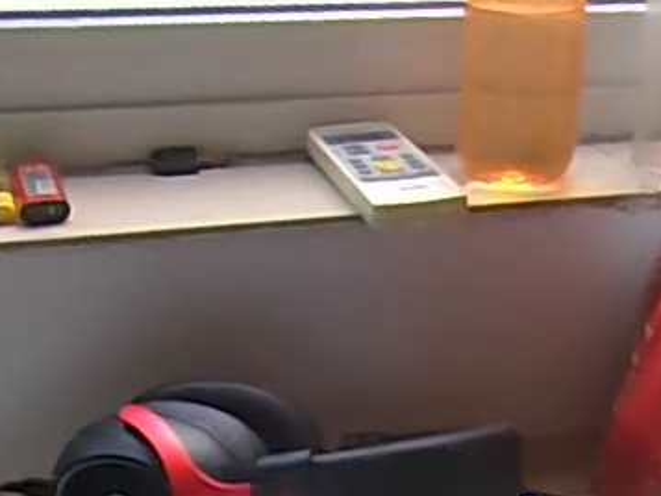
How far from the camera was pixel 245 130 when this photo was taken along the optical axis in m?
0.693

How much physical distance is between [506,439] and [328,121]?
274mm

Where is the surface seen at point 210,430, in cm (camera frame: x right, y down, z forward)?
(-5.5, 8.4, 50.8)

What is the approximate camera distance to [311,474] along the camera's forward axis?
0.446m

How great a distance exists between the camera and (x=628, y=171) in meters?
0.675

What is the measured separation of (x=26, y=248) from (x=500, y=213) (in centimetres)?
26.1

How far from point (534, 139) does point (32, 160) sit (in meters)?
0.294

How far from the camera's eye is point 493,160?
25.90 inches

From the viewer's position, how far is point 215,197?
0.632m

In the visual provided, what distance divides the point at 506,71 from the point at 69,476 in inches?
13.04

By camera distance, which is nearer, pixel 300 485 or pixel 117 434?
pixel 300 485

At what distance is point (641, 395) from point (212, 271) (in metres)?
0.246

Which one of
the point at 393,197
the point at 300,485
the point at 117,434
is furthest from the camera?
the point at 393,197

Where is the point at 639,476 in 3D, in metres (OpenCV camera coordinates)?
(0.166, 0.123, 0.576)

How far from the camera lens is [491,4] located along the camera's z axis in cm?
62.3

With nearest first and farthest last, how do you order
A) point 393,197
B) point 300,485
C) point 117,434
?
1. point 300,485
2. point 117,434
3. point 393,197

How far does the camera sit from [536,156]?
25.71 inches

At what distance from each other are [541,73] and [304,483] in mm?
304

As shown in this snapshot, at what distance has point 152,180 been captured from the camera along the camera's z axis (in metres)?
0.654

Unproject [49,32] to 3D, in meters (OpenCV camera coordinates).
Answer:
(-0.172, -0.132, 0.689)

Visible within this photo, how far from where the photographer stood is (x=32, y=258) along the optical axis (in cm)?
58.8
